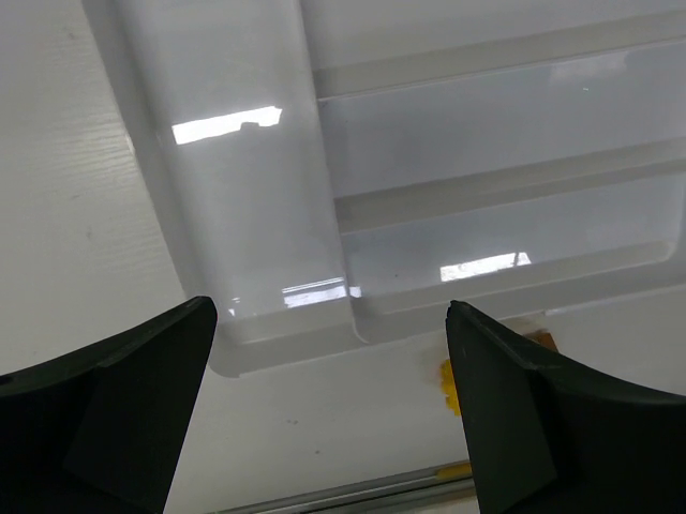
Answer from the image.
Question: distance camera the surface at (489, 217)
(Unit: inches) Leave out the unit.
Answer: 11.9

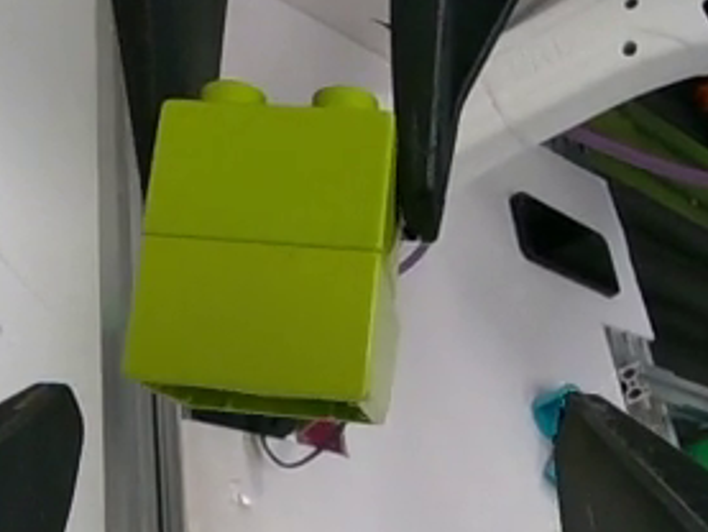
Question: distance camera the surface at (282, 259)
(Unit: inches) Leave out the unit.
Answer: 5.1

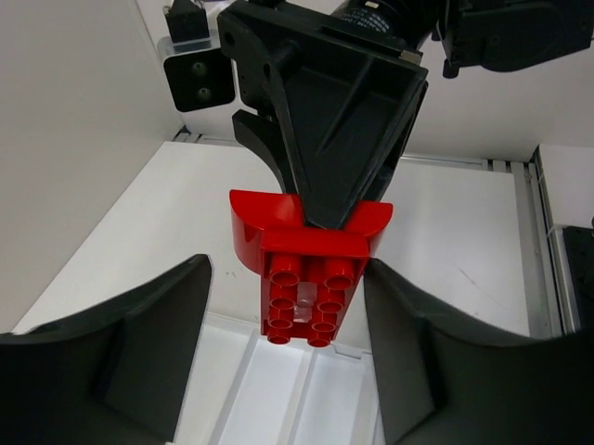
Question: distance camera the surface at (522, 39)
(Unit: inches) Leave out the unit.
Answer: 8.0

